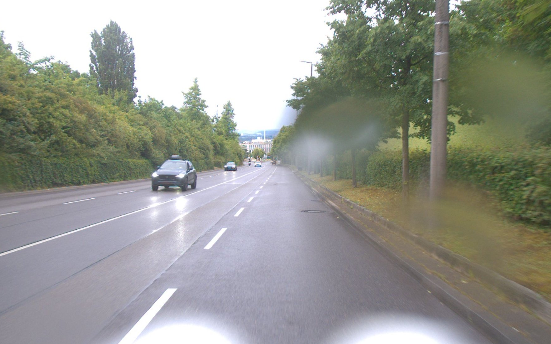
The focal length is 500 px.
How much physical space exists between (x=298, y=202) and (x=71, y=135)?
15.5m

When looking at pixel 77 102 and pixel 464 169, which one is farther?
pixel 77 102

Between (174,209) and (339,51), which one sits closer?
(339,51)

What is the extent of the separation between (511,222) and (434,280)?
9.49 feet

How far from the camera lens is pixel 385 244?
30.3 ft

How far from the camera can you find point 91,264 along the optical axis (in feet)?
26.0

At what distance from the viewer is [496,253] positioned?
6708mm

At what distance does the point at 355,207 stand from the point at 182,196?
33.3 ft

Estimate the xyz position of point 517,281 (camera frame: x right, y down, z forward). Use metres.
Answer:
(2.58, 1.12, 5.31)

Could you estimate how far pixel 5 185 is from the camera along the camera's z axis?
2145 cm

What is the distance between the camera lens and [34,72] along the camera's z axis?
28675mm

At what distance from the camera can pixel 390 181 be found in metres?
18.8

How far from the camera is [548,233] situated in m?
7.14

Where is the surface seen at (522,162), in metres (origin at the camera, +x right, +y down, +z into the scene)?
(4.02, -0.14, 8.08)

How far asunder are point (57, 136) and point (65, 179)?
2224 mm

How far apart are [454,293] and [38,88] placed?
29552mm

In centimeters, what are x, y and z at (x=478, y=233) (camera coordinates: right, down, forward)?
(331, 96, 813)

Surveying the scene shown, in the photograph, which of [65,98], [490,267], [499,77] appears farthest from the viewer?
[65,98]

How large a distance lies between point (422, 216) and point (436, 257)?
332 cm

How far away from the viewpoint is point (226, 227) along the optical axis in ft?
41.8

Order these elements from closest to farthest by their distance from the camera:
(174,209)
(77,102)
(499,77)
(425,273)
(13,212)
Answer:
1. (425,273)
2. (499,77)
3. (13,212)
4. (174,209)
5. (77,102)

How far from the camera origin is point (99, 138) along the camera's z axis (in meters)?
33.9

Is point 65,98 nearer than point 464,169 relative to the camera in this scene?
No
